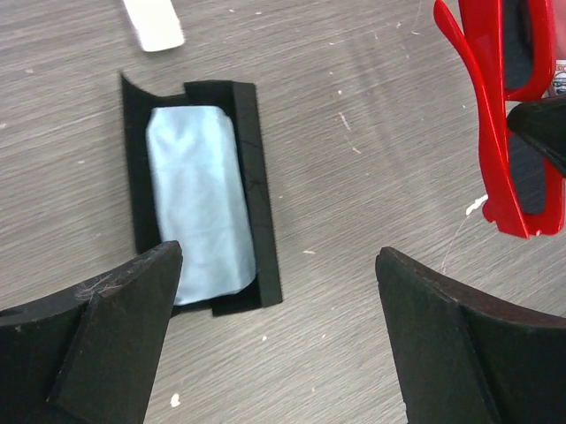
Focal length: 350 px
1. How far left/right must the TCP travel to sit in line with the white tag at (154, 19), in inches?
Looks like 3.4 in to the left.
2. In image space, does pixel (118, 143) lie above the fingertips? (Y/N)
Y.
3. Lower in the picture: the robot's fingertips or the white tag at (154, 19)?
In the picture, the robot's fingertips appear lower than the white tag at (154, 19).
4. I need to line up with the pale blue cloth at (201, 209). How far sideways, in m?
Should be 0.057 m to the left.
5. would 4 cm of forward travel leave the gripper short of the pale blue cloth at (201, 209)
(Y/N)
Y
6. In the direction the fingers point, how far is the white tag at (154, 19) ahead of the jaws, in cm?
About 16.9 cm, forward only.
